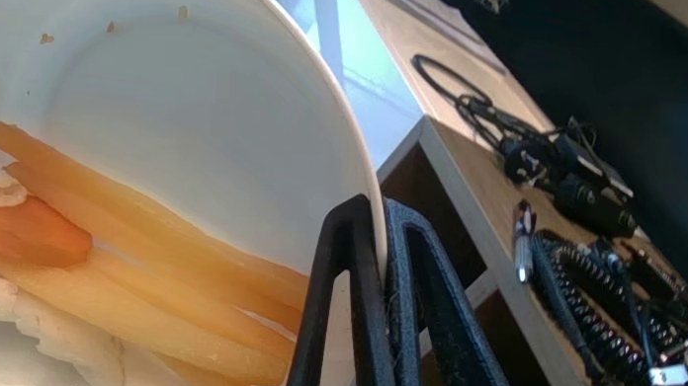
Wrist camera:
Question: please estimate depth for the scraps seen at 107,270
Report lengths in meters.
Answer: 0.148 m

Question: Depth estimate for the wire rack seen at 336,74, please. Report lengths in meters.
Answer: no wire rack in view

